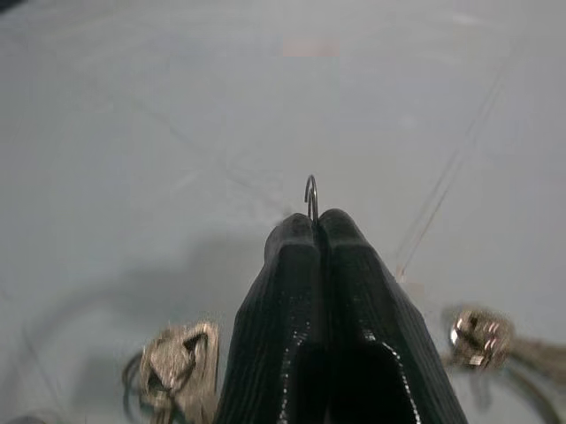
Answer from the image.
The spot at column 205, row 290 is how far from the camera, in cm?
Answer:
About 12.9 cm
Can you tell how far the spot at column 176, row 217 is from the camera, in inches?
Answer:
About 6.3 in
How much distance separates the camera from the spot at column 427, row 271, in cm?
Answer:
About 13.0 cm
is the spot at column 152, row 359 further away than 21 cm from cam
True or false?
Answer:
False
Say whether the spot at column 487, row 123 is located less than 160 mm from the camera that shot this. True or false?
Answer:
False
